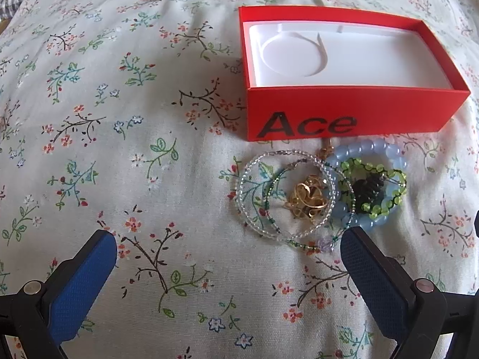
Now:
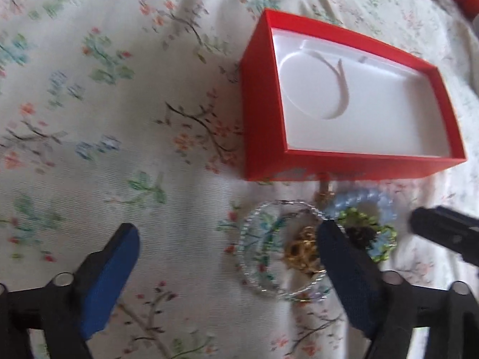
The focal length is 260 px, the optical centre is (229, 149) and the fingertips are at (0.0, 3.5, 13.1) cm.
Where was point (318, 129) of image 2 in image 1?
[293, 81]
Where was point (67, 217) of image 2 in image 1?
[103, 172]
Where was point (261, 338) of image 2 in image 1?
[262, 280]
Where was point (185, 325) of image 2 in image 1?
[186, 260]
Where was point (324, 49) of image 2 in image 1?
[301, 28]
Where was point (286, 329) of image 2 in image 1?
[290, 275]
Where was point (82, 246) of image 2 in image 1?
[111, 192]
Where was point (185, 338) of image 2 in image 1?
[184, 271]
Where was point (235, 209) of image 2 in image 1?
[237, 162]
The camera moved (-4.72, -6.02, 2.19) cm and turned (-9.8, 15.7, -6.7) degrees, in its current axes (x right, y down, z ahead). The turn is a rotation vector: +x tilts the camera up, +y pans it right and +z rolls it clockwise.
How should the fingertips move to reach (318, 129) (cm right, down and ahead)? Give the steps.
In image 1: (293, 81)
Lens distortion: small
Without the rotation = (293, 81) rotated by (9.8, -15.7, 6.7) degrees = (232, 38)
Parallax in y = 38 − 129 = -91 px
Pixels from centre = 38 − 149 = -111 px
Depth = (focal length × move down − pixels from centre × move ahead) / parallax = (260 × (-6.02) − (-111) × 2.19) / (-91) = (-1565.2 − (-243.09)) / (-91) = -1322.11 / (-91) = 14.5 cm
Right of the camera ≈ 5.2 cm
Down from the camera ≈ -1.2 cm
Offset = (right, down, depth) − fingertips = (5.2, -1.2, 14.5) − (0.0, 3.5, 13.1) = (5.2, -4.7, 1.4) cm
Between the fingers? no
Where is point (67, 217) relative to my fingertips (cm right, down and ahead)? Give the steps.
In image 1: (103, 172)
Lens distortion: too large to triangulate
Estimated depth ≈ 11.8 cm
Right of the camera ≈ -8.8 cm
Down from the camera ≈ 3.7 cm
Offset = (right, down, depth) − fingertips = (-8.8, 3.7, 11.8) − (0.0, 3.5, 13.1) = (-8.8, 0.2, -1.3) cm
Between the fingers? no
